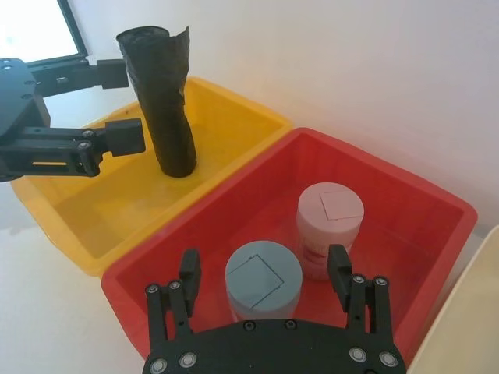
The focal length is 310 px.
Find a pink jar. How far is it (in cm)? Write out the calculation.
Position in the image: (329, 226)
Opposite edges: (299, 231), (359, 231)
Apparent size = 359 - 299 = 60 px
True size ≈ 4.5 cm
Distance from the camera = focal length · true size / apparent size = 310 · 4.5 / 60 = 23.2 cm
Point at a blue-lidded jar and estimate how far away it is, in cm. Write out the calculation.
Position in the image: (263, 281)
Opposite edges: (225, 280), (302, 278)
Apparent size = √((302 - 225)² + (280 - 278)²) = 77 px
True size ≈ 4.8 cm
Distance from the camera = focal length · true size / apparent size = 310 · 4.8 / 77 = 19.3 cm
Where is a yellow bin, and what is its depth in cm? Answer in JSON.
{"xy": [235, 117], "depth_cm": 38.3}
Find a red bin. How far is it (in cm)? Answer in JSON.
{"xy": [374, 160], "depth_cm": 29.6}
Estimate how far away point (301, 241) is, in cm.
25.1
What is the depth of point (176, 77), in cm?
28.5
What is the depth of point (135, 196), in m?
0.36
